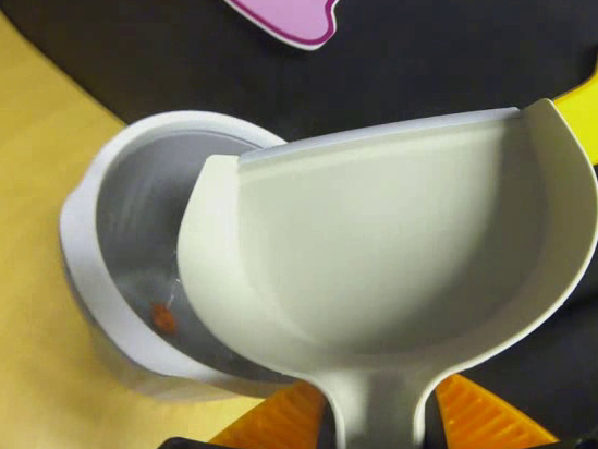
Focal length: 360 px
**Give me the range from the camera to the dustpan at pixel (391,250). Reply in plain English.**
The camera is separated from the dustpan at pixel (391,250) by 16.7 cm.

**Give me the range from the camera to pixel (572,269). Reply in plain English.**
The camera is separated from pixel (572,269) by 11.0 cm.

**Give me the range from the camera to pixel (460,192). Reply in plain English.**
The camera is separated from pixel (460,192) by 16.2 cm.

